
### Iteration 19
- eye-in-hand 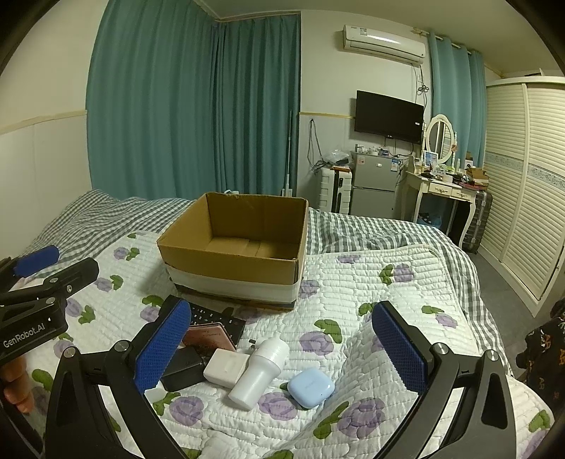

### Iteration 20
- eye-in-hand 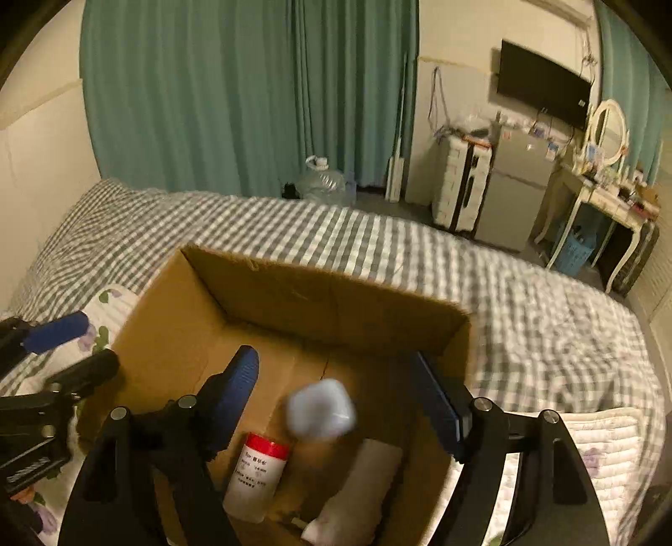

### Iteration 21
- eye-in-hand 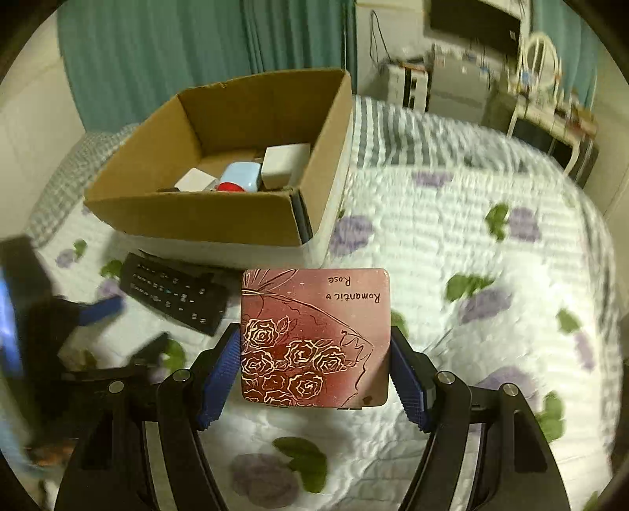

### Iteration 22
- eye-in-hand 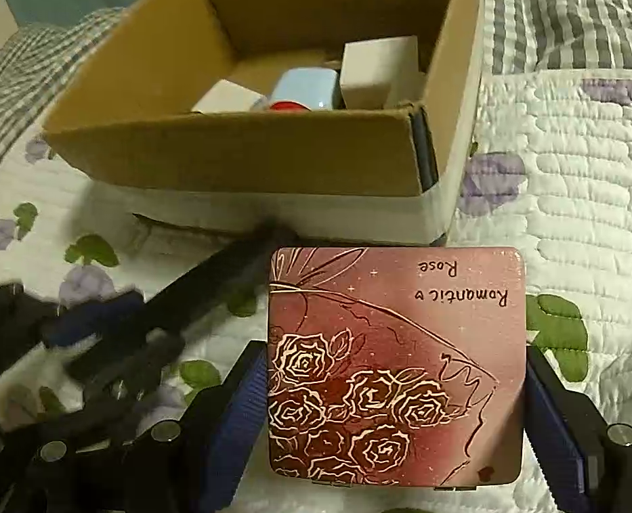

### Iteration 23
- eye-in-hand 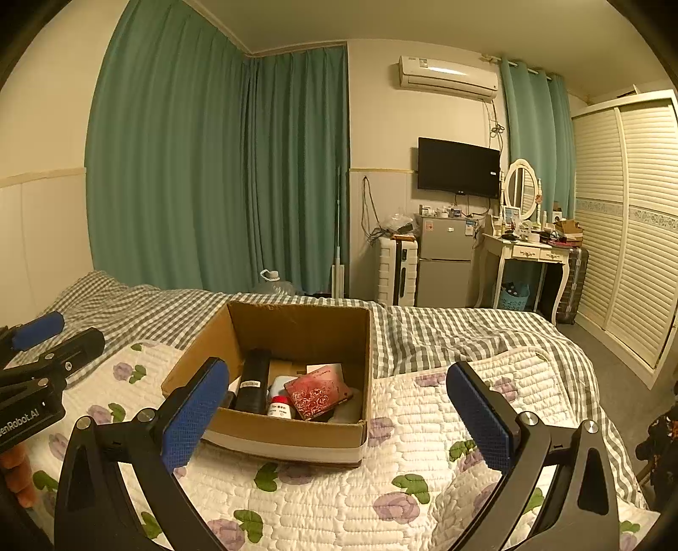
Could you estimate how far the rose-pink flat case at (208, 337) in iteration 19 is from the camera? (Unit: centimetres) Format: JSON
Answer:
{"estimate_cm": 26.2}
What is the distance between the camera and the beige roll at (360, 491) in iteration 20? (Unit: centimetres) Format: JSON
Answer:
{"estimate_cm": 13.9}
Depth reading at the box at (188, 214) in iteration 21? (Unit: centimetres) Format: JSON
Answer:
{"estimate_cm": 13.1}
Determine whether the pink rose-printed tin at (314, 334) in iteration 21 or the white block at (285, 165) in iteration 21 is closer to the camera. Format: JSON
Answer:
{"estimate": "pink rose-printed tin"}
